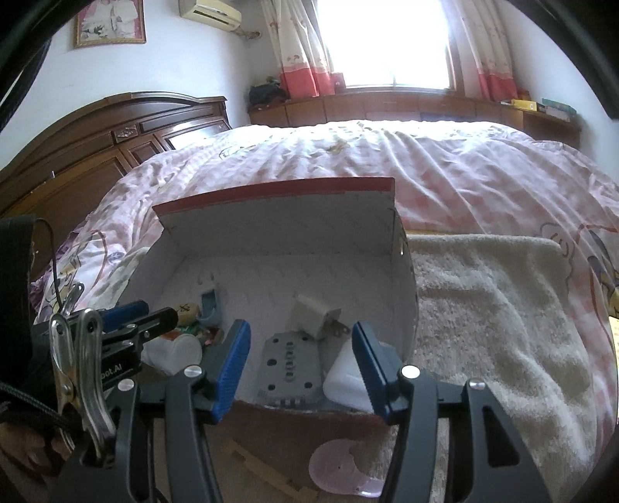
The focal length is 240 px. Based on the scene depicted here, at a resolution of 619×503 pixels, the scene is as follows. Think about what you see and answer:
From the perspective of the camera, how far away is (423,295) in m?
0.190

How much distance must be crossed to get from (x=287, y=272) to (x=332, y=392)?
0.139 meters

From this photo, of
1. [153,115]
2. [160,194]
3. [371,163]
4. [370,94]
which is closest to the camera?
[371,163]

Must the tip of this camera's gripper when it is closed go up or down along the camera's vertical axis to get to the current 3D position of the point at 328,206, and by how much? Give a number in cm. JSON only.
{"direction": "up", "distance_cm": 8.7}

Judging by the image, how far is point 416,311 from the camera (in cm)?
12.6

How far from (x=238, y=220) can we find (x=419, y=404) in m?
0.230

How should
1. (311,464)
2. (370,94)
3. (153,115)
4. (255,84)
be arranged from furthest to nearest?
(255,84)
(370,94)
(153,115)
(311,464)

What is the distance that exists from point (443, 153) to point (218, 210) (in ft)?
1.335

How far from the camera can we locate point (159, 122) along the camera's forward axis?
3.493 feet

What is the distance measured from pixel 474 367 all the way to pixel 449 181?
0.263m

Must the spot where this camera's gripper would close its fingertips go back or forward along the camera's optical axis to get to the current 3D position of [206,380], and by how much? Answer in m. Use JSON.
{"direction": "back", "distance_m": 0.057}

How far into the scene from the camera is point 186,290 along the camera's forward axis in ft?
0.854

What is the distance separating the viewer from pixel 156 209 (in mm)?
250

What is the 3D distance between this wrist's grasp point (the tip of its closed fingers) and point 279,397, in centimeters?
4.7

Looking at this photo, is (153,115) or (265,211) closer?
(265,211)

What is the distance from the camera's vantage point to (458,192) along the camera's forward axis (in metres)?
0.264

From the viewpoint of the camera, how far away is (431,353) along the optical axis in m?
0.153

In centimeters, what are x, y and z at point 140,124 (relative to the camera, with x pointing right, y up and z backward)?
(-89.3, 79.0, -93.7)

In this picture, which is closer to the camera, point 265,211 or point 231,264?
point 265,211

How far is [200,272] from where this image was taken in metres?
0.279

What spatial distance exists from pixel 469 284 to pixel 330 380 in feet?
0.513

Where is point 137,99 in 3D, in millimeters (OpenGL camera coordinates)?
(-896, 915, -834)

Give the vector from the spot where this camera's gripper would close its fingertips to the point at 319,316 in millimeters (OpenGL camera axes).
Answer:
(13, 0, -36)

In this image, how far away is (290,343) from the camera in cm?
17.1

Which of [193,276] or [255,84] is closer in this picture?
[193,276]

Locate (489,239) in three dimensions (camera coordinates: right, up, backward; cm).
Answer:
(21.0, 2.8, -19.9)

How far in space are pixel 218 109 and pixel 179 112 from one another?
47.7 centimetres
